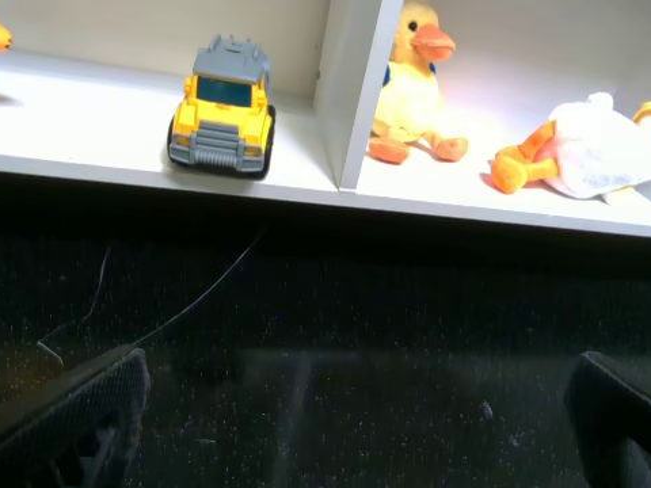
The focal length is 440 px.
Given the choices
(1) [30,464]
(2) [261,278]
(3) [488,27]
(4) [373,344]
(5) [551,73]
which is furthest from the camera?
(5) [551,73]

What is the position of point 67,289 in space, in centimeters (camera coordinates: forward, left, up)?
(29.9, 17.6, -3.1)

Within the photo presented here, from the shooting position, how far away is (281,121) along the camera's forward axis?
15.19 inches

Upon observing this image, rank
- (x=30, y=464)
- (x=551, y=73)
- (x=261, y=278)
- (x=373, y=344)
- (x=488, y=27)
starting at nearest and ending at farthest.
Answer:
(x=30, y=464), (x=373, y=344), (x=261, y=278), (x=488, y=27), (x=551, y=73)

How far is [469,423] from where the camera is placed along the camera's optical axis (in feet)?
0.903

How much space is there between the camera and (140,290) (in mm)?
311

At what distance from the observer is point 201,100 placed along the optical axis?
0.263m

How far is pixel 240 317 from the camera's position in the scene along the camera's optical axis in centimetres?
31.1

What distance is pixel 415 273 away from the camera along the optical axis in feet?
1.294

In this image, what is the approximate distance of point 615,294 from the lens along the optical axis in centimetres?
43.1

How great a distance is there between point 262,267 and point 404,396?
5.92 inches

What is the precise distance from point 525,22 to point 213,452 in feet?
1.404

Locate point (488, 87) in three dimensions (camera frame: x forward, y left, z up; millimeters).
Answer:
(426, -160, 153)

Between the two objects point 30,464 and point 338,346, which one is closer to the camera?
point 30,464

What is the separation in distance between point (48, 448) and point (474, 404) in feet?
0.889

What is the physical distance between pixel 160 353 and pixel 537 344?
11.10 inches

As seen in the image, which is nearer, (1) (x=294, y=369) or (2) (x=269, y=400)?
(2) (x=269, y=400)

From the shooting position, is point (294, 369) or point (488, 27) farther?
point (488, 27)

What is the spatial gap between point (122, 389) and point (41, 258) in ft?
0.922

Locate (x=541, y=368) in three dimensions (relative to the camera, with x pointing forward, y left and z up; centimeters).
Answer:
(32.8, -16.3, -9.4)

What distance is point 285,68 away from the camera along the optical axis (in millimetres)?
442

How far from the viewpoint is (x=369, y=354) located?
12.07 inches

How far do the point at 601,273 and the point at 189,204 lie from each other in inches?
16.77
